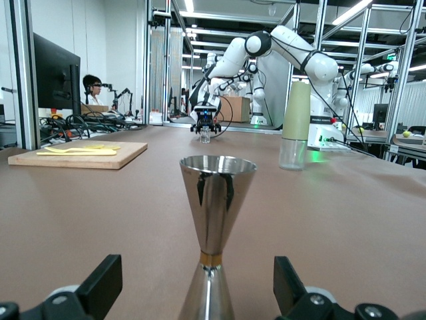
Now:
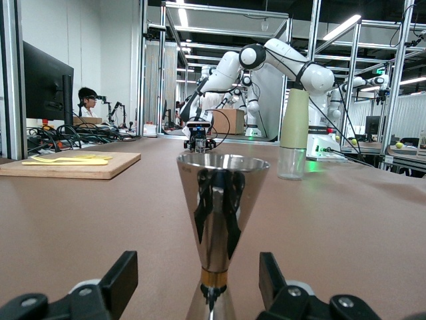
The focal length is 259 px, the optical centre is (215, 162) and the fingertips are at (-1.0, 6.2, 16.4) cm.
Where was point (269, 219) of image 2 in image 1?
[268, 208]
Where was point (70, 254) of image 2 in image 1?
[87, 238]
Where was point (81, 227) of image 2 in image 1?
[95, 214]
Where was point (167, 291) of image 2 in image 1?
[173, 270]
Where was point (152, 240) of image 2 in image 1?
[159, 226]
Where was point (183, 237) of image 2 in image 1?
[186, 224]
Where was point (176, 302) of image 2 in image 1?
[180, 279]
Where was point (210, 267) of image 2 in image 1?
[207, 250]
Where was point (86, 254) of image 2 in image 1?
[101, 238]
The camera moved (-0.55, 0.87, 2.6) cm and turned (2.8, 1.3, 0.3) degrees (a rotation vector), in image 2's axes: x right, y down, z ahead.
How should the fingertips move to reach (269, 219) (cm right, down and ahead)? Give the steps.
Same point in image 1: (268, 208)
Lens distortion: small
Corrected for the turn = (268, 208) rotated by (-2.8, -1.3, -0.3) degrees = (263, 221)
Shift in x = 263 − 269 = -6 px, too small to triangulate
Depth ≈ 37.4 cm
Right of the camera = (x − centre x) × depth ÷ focal length = (269 − 215) × 37.4 ÷ 259 = 7.8 cm
Down from the camera = (y − centre y) × depth ÷ focal length = (219 − 162) × 37.4 ÷ 259 = 8.2 cm
Offset = (right, down, depth) − fingertips = (7.8, 8.2, 37.4) − (-1.0, 6.2, 16.4) = (8.8, 2.0, 21.0) cm
Would the fingertips close on that exact spot? no
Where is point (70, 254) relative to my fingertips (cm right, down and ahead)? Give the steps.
Same point in image 1: (87, 238)
Lens distortion: small
Corrected for the turn = (87, 238) rotated by (-2.8, -1.3, -0.3) degrees = (78, 254)
Shift in x = 78 − 70 = 8 px, too small to triangulate
Depth ≈ 24.6 cm
Right of the camera = (x − centre x) × depth ÷ focal length = (70 − 215) × 24.6 ÷ 259 = -13.8 cm
Down from the camera = (y − centre y) × depth ÷ focal length = (254 − 162) × 24.6 ÷ 259 = 8.7 cm
Offset = (right, down, depth) − fingertips = (-13.8, 8.7, 24.6) − (-1.0, 6.2, 16.4) = (-12.8, 2.5, 8.2) cm
Would the fingertips close on that exact spot? no
